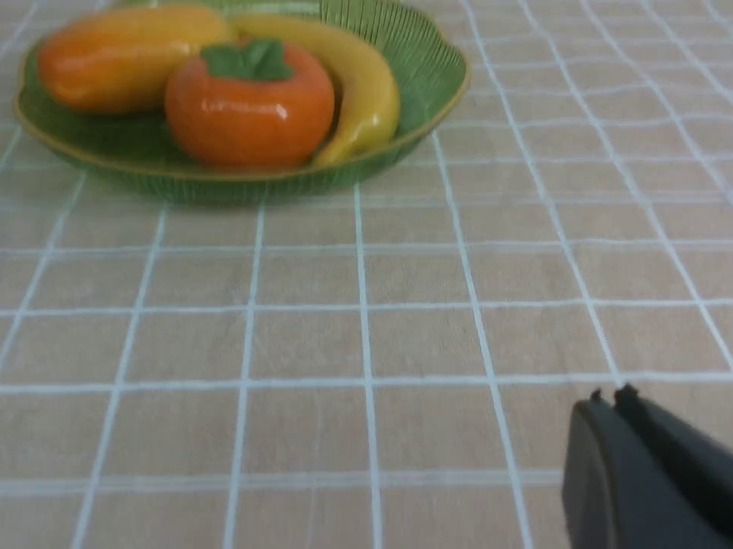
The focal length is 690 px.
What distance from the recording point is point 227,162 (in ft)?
1.059

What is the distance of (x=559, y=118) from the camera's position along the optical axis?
0.413 metres

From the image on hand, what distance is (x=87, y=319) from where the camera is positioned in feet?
0.940

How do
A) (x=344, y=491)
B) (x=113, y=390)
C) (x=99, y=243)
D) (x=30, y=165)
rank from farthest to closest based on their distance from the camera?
1. (x=30, y=165)
2. (x=99, y=243)
3. (x=113, y=390)
4. (x=344, y=491)

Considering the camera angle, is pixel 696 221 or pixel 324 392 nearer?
pixel 324 392

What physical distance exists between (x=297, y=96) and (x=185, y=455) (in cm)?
16.9

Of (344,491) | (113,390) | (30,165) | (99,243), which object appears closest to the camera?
(344,491)

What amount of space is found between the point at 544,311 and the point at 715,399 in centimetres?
7.0

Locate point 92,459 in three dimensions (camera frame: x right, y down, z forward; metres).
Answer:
(-0.095, 0.064, 0.237)

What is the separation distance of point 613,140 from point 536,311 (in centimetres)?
15.2

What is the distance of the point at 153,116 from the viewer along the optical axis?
1.325 feet

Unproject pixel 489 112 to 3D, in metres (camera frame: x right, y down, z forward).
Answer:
(0.074, -0.097, 0.420)

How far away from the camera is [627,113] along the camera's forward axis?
1.373 feet

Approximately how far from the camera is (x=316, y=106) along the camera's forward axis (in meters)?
0.328

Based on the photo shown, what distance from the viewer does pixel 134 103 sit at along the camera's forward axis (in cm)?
38.7

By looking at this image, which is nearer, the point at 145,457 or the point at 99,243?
the point at 145,457

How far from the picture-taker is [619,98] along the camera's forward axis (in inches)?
17.00

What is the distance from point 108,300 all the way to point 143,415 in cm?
6.7

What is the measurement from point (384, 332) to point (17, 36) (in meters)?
0.380

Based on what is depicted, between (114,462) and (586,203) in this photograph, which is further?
(586,203)

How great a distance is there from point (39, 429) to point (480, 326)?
0.568 feet

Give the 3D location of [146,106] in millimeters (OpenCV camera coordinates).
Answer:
(-126, -96, 394)

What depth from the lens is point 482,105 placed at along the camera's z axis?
427 mm
